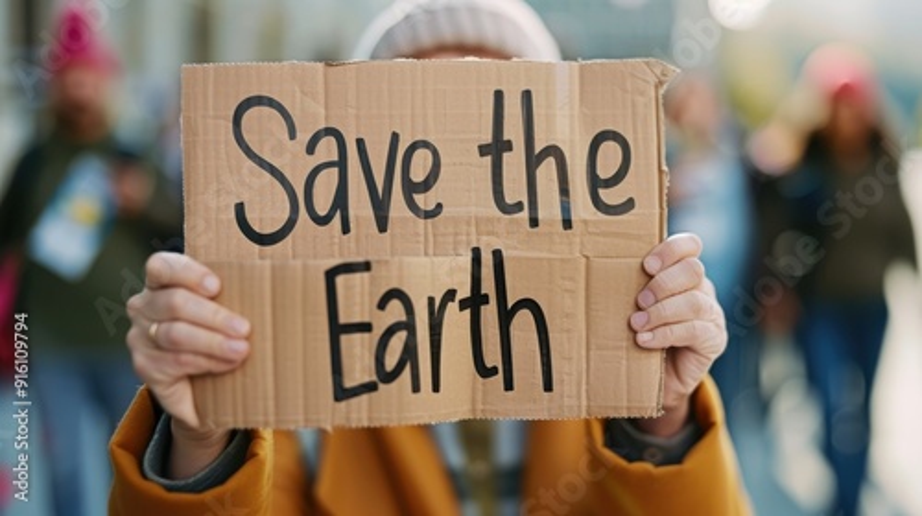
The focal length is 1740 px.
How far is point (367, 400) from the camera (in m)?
1.460
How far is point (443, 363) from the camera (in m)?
1.475
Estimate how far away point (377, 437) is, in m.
1.764
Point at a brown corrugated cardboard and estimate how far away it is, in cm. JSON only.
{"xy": [426, 236], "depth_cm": 148.0}
